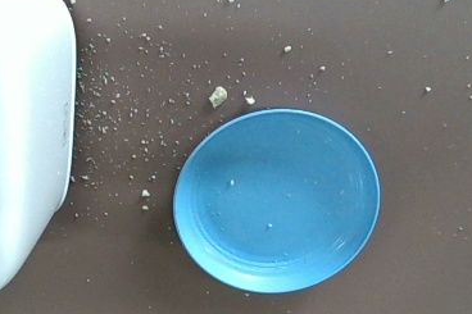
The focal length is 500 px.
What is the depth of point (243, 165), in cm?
48.1
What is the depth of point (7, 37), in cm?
30.0
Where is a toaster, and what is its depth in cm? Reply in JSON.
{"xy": [26, 82], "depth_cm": 32.0}
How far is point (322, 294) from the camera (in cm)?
54.7
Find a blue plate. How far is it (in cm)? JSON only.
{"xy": [275, 201], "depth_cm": 49.7}
